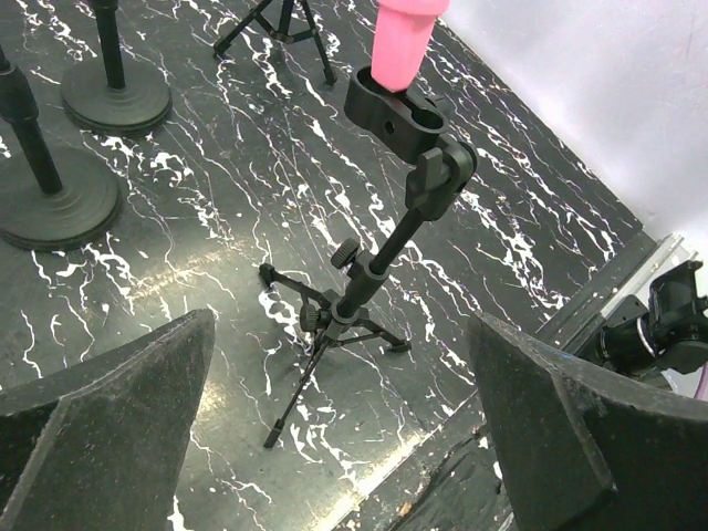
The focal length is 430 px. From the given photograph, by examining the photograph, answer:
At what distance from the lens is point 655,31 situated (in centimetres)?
57.6

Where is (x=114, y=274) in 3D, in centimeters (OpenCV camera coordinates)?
(-20.7, 0.5, 38.6)

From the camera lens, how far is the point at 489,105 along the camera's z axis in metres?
0.69

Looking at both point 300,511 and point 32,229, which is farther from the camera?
point 32,229

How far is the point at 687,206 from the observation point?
0.65 metres

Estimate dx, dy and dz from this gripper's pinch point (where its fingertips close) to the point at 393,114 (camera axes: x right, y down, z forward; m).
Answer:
(0.023, -0.087, 0.044)

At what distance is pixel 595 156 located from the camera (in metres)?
0.69

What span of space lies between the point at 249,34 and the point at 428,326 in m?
0.46

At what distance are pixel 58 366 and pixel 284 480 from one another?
7.96 inches

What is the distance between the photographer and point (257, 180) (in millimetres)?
482

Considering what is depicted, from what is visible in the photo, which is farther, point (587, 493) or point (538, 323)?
point (538, 323)

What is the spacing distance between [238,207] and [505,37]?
1.875 ft

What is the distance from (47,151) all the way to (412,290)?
36.1 centimetres

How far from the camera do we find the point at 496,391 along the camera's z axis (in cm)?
12.4

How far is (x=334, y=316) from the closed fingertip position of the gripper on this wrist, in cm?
17.7

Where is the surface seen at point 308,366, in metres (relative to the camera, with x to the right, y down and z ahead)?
(-0.031, 0.081, 0.360)

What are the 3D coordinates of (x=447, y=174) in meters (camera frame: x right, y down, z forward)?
(0.044, -0.041, 0.189)

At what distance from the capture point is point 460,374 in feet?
1.46

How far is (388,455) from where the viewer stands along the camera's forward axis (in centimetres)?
38.6

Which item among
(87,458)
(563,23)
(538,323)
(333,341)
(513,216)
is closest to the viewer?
(87,458)

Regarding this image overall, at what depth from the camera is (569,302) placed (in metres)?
0.54

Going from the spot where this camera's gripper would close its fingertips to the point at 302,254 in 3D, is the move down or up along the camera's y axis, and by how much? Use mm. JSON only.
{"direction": "up", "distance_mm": 33}

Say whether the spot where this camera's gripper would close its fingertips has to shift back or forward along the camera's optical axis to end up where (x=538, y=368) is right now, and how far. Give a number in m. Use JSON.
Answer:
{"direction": "back", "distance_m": 0.051}

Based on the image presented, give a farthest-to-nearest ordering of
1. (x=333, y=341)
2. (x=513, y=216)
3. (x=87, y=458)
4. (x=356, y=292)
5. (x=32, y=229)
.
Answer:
(x=513, y=216)
(x=32, y=229)
(x=333, y=341)
(x=356, y=292)
(x=87, y=458)

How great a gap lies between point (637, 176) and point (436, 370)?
0.50m

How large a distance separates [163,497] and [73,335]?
30.3cm
